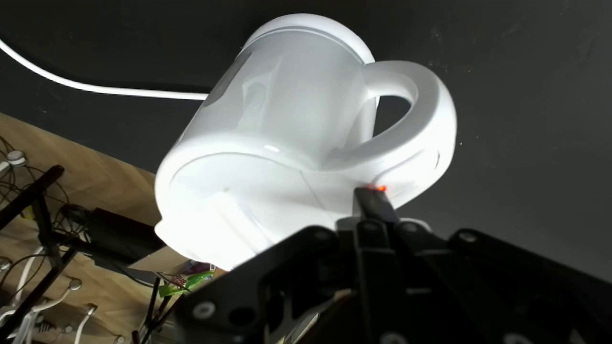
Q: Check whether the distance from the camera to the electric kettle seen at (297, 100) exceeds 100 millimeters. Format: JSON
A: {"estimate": true}
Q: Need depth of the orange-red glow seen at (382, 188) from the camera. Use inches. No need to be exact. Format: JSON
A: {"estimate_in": 7}
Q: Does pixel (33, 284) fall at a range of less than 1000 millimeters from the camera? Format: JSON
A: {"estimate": false}
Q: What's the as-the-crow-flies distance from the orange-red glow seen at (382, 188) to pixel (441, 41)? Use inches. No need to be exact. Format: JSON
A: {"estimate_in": 7}
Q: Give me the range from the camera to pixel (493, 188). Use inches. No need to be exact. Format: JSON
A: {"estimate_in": 15}
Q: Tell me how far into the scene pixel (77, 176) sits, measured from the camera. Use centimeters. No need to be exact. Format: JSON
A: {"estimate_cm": 168}
